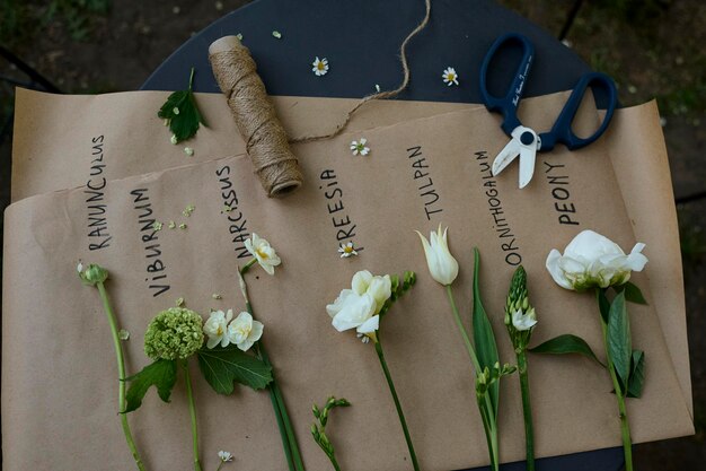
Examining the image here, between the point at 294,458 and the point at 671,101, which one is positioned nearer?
the point at 294,458

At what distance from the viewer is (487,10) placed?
2.78 feet

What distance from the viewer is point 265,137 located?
767mm

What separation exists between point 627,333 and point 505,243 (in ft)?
0.55

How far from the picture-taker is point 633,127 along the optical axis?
829 mm

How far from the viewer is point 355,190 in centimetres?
81

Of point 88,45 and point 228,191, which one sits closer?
point 228,191

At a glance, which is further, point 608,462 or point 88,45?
point 88,45

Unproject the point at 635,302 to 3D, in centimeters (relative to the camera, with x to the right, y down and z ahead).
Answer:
(33, 8, 77)

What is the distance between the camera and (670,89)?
1.39m

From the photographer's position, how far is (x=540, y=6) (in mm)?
1413

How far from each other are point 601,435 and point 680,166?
2.70ft

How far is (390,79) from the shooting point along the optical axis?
0.83 m

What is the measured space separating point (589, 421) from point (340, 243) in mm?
353

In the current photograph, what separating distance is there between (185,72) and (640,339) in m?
0.63

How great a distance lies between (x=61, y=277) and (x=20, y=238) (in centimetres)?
7

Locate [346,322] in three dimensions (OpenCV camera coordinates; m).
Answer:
(-0.01, 0.09, 0.71)

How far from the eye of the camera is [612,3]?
1.40m

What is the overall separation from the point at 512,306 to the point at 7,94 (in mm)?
1127

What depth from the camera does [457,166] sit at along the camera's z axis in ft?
2.68

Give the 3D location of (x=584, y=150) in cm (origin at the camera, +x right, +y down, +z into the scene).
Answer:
(29, -10, 82)
